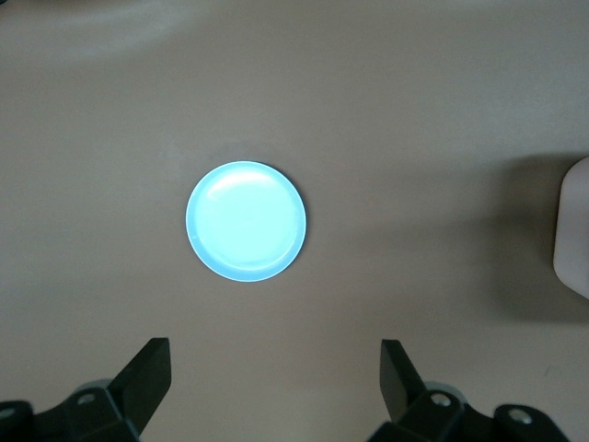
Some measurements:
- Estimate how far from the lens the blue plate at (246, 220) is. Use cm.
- 55.8 centimeters, roughly.
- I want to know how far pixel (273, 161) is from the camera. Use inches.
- 21.4 inches from the camera.
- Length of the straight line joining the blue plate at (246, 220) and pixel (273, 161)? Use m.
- Roughly 0.101 meters in a straight line.
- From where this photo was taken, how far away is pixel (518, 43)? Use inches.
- That's 19.3 inches.
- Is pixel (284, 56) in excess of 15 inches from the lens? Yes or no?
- yes
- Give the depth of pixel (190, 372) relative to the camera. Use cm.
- 61.4 centimeters, roughly.
